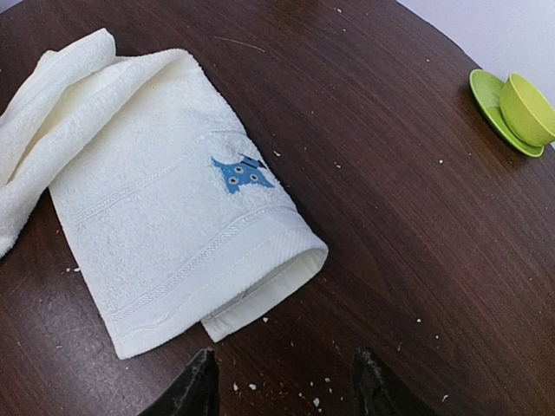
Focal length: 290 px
A string stretched from the spot at pixel (248, 171) to the spot at pixel (188, 159) would measure 4.1 cm.
A string stretched from the spot at pixel (165, 250) to the spot at pixel (273, 367) would measure 9.3 cm.
A string stretched from the spot at pixel (442, 285) to the spot at pixel (408, 306) would measure 3.8 cm.
Relative to the camera, the spot at pixel (165, 250) sits at a depth of 16.1 cm.
Of the two, the spot at pixel (188, 159) and the spot at pixel (481, 106), the farther is the spot at pixel (481, 106).
